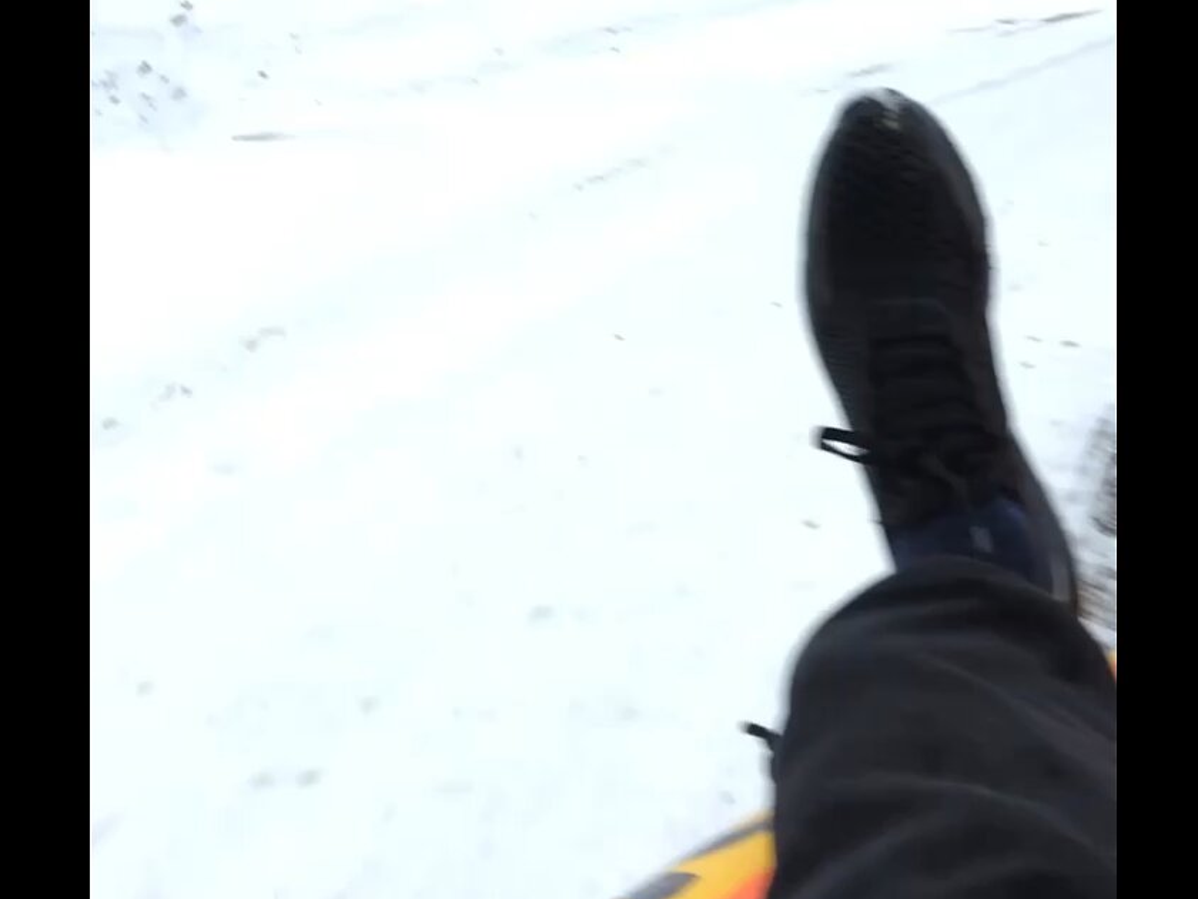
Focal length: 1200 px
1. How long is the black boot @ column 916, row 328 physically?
26.0 centimeters.
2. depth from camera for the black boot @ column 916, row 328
55.5 centimeters.
